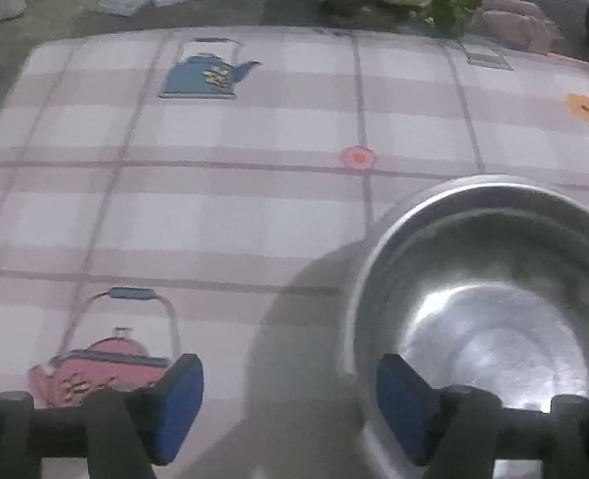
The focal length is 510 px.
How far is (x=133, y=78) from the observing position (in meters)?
0.33

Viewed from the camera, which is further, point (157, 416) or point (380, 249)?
point (380, 249)

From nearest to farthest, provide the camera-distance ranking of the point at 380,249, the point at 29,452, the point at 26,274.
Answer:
the point at 29,452 < the point at 380,249 < the point at 26,274

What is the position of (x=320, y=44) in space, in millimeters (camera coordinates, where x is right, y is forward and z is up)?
(20, 360, 145)

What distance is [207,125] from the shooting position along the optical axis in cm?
30.6

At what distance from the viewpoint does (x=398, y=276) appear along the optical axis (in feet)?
0.68

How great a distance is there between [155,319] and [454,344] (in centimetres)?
13.6

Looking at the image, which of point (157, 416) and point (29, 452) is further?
point (157, 416)

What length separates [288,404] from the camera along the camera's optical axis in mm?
210

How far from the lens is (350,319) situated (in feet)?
0.56

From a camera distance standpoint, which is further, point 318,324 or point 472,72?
point 472,72

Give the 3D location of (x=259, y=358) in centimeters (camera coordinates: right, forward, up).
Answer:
(-1.5, 22.2, -5.3)

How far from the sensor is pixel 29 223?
26.0 centimetres

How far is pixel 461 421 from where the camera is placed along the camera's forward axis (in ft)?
0.28

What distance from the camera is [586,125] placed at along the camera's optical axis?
1.073 ft

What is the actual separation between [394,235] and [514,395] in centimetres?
8.8

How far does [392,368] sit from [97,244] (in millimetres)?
188

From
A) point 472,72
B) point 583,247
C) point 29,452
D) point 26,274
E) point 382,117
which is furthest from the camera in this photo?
point 472,72

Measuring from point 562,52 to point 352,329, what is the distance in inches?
18.73

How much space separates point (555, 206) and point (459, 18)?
321mm

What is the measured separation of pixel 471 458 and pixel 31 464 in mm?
71

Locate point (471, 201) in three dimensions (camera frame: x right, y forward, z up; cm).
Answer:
(7.6, 21.0, 1.6)

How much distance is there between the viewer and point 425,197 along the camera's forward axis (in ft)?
0.67
